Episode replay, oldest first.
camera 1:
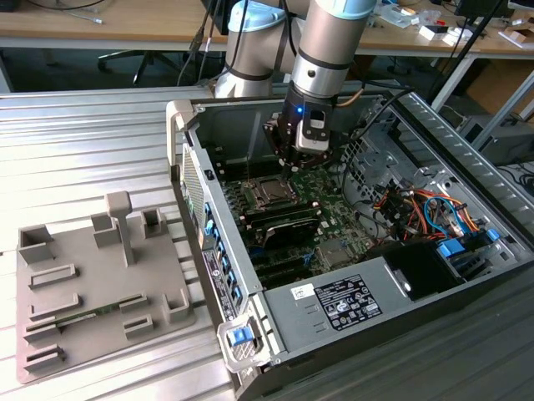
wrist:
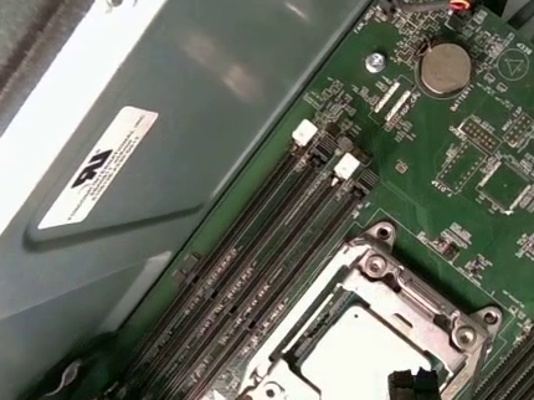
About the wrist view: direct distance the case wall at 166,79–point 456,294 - 15.1 centimetres
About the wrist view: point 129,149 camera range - 10.8 centimetres
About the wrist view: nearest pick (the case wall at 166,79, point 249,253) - The case wall at 166,79
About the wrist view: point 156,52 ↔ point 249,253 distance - 12.9 centimetres
